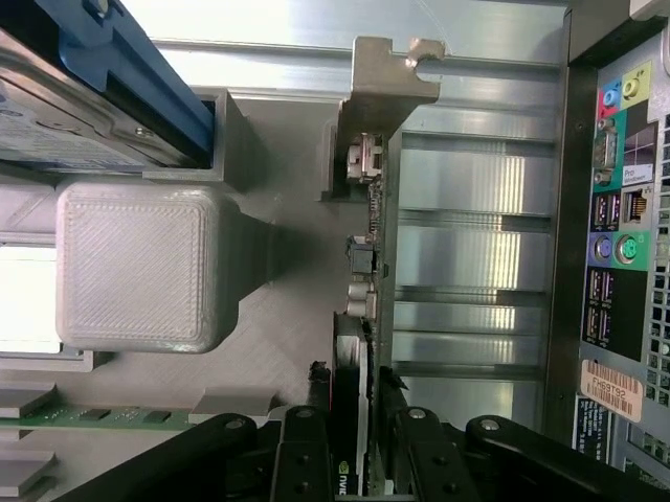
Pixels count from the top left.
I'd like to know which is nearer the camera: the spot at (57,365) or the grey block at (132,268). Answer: The grey block at (132,268), I think.
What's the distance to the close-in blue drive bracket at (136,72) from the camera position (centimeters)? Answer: Its depth is about 10.2 cm.
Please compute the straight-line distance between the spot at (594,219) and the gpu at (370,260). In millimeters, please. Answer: Around 126 mm.
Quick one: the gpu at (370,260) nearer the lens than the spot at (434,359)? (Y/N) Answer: Y
